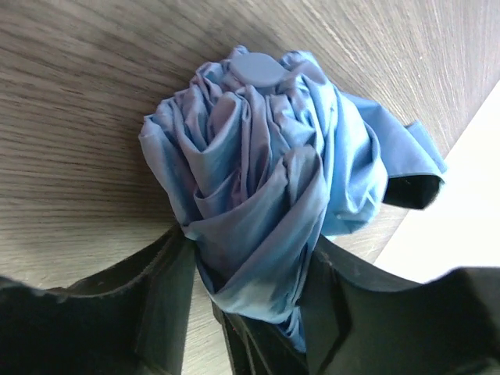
[request] How far off is the fabric located at (268, 168) from whoever took this picture? Roughly is fine.
[reply] around 9 centimeters
